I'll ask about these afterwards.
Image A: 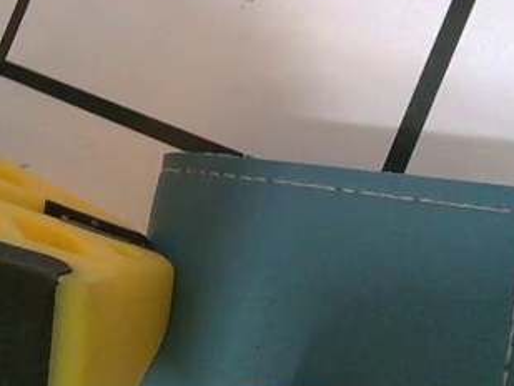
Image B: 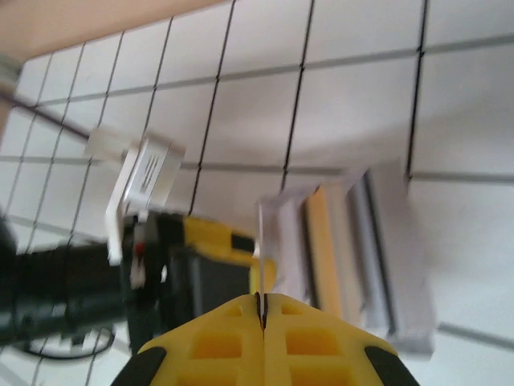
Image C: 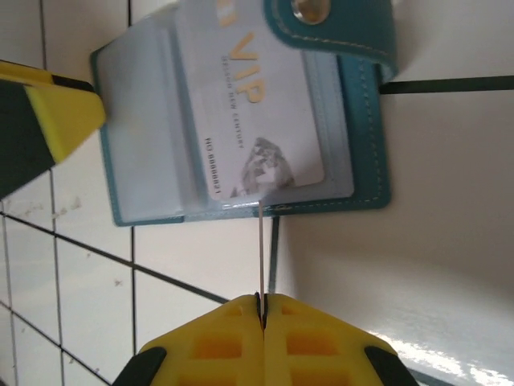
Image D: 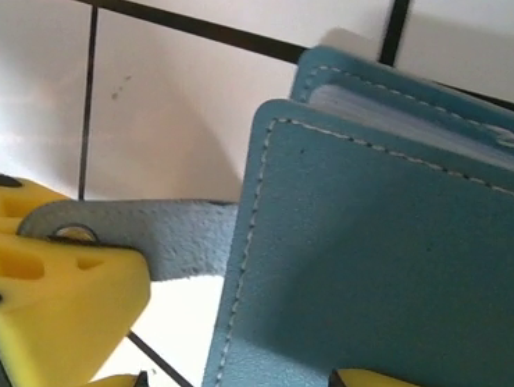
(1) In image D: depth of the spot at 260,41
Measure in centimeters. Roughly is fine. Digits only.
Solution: 12
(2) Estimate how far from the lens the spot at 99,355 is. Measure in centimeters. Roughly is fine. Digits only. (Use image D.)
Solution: 12
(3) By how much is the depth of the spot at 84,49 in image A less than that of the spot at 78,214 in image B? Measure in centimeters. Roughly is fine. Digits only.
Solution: 29
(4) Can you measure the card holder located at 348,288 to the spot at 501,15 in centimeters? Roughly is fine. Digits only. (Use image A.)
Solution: 5
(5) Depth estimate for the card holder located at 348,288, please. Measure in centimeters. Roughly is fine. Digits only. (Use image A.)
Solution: 9
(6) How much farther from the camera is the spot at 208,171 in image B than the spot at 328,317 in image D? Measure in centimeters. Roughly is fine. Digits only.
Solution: 24
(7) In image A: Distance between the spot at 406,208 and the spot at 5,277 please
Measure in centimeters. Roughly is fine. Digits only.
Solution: 5
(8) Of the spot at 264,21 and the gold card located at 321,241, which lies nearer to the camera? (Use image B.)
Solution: gold card located at 321,241
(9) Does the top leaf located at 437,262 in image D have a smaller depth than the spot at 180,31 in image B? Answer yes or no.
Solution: Yes
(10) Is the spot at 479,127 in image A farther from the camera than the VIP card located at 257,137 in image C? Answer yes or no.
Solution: No
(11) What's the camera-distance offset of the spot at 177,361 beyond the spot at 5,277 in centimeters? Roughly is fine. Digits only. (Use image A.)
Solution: 4
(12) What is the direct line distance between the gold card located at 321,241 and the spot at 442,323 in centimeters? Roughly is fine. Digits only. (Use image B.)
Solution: 10
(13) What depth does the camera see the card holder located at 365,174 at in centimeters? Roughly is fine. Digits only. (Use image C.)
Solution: 11
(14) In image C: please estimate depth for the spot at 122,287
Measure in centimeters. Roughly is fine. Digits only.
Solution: 21
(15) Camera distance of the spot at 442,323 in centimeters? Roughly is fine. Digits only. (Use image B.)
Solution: 20
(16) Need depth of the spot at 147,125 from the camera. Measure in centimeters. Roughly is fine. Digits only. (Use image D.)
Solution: 15
